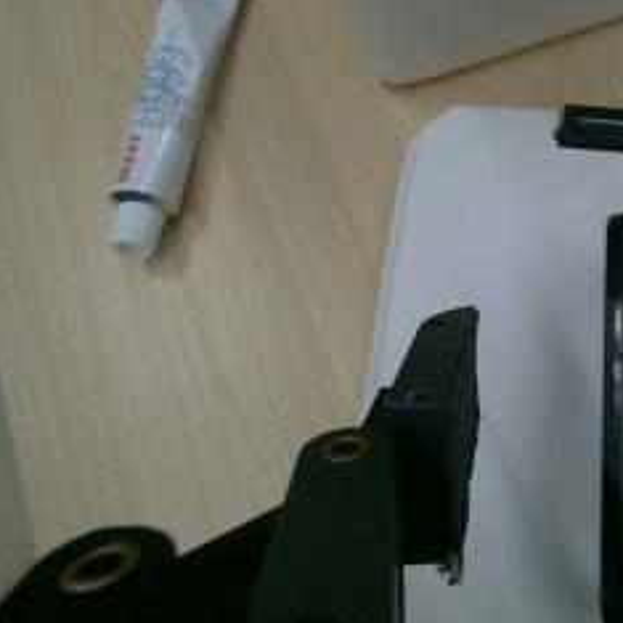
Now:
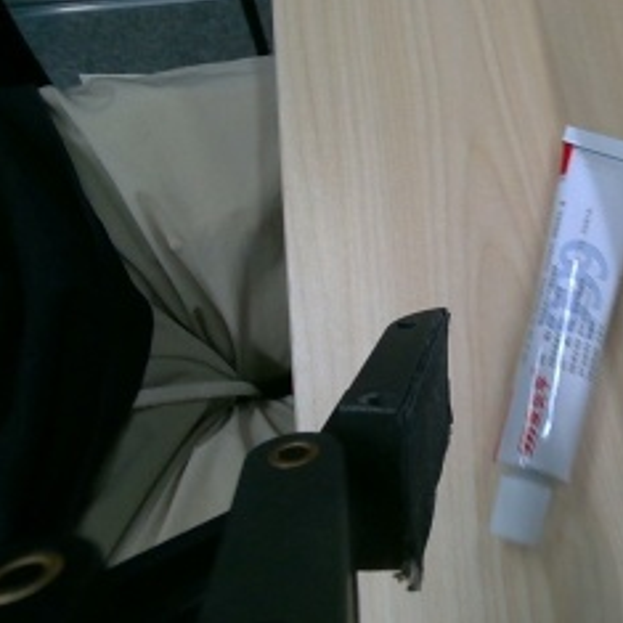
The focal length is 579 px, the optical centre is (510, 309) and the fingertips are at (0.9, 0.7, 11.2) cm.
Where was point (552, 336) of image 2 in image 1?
[144, 107]
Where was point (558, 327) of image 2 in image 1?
[148, 102]
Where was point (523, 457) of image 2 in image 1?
[120, 184]
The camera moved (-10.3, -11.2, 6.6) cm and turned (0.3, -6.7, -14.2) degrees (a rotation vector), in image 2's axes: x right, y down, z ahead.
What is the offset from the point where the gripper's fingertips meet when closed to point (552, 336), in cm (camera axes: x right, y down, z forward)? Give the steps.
In image 1: (144, 107)
Lens distortion: small
Corrected for the turn = (144, 107) rotated by (-0.3, 6.7, 14.2) degrees = (288, 51)
Parallax in y = 51 - 336 = -285 px
Pixels from centre = 51 - 309 = -258 px
Depth = (focal length * move down - pixels from centre * move ahead) / parallax = (579 * (-11.2) - (-258) * 6.6) / (-285) = (-6484.8 - (-1702.8)) / (-285) = -4782 / (-285) = 16.8 cm
Right of the camera = (x - centre x) * depth / focal length = (552 - 510) * 16.8 / 579 = 1.2 cm
Down from the camera = (y - centre y) * depth / focal length = (336 - 309) * 16.8 / 579 = 0.8 cm
From the fingertips = (right, down, depth) - fingertips = (1.2, 0.8, 16.8) - (0.9, 0.7, 11.2) = (0.3, 0.1, 5.6) cm
Between the fingers? no
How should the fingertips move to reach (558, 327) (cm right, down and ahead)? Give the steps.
In image 1: (148, 102)
Lens distortion: small
Corrected for the turn = (148, 102) rotated by (-0.3, 6.7, 14.2) degrees = (292, 48)
Parallax in y = 48 - 327 = -279 px
Pixels from centre = 48 - 309 = -261 px
Depth = (focal length * move down - pixels from centre * move ahead) / parallax = (579 * (-11.2) - (-261) * 6.6) / (-279) = (-6484.8 - (-1722.6)) / (-279) = -4762.2 / (-279) = 17.1 cm
Right of the camera = (x - centre x) * depth / focal length = (558 - 510) * 17.1 / 579 = 1.4 cm
Down from the camera = (y - centre y) * depth / focal length = (327 - 309) * 17.1 / 579 = 0.5 cm
From the fingertips = (right, down, depth) - fingertips = (1.4, 0.5, 17.1) - (0.9, 0.7, 11.2) = (0.5, -0.2, 5.9) cm
Between the fingers? no
